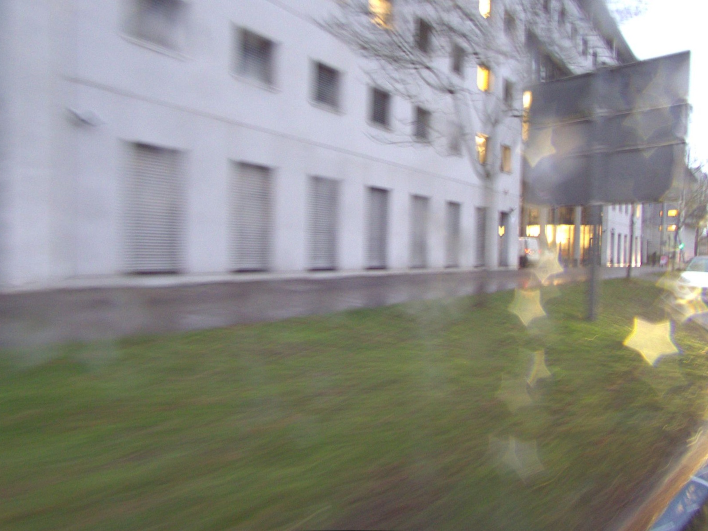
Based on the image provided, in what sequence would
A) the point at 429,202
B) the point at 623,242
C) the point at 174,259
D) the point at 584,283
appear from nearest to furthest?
1. the point at 174,259
2. the point at 584,283
3. the point at 429,202
4. the point at 623,242

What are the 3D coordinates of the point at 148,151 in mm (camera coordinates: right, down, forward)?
(-4799, -2577, 10211)

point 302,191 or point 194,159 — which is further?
point 302,191

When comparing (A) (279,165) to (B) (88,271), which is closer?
(B) (88,271)

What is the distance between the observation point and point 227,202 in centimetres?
1152

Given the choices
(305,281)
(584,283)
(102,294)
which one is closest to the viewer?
(102,294)

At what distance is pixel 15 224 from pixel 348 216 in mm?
9096

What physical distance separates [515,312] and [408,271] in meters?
9.59

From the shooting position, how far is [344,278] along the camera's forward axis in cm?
1371

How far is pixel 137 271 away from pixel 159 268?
0.49 meters

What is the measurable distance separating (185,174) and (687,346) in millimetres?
10473

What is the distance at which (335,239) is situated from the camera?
1473cm

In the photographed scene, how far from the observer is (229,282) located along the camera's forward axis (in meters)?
11.5

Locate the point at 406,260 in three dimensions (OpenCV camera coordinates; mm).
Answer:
(2063, -182, 17362)

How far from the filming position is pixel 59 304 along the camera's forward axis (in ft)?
23.3

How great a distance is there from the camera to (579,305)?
376 inches

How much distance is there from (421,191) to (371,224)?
3.18 meters

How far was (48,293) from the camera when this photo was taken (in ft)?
27.9

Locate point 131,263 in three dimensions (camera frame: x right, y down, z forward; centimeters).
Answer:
(-509, -4, 1002)

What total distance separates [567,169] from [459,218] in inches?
469

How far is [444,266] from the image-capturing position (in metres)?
19.4

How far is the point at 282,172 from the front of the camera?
41.9 feet

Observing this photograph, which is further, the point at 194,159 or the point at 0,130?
the point at 194,159
